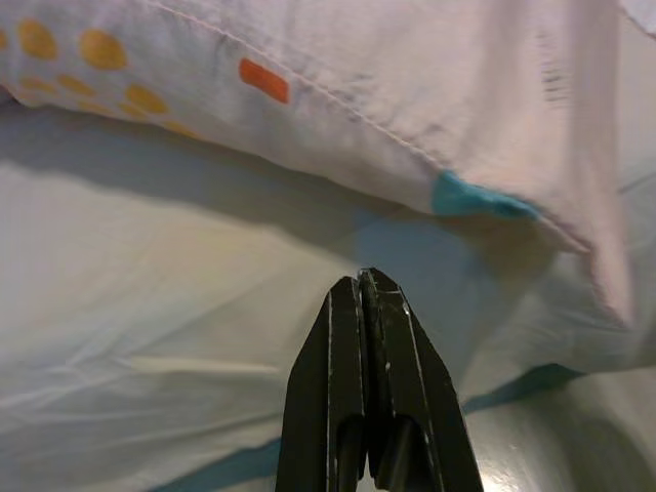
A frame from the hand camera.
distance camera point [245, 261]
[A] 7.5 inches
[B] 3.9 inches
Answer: A
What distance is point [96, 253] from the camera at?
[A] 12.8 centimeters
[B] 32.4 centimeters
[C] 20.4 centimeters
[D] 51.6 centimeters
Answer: C
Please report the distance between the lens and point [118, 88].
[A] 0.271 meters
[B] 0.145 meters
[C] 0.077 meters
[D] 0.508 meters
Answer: B
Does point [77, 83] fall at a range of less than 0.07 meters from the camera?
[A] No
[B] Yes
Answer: A
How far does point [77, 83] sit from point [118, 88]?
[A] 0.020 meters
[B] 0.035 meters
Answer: A
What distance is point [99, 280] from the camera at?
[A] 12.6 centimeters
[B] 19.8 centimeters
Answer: B
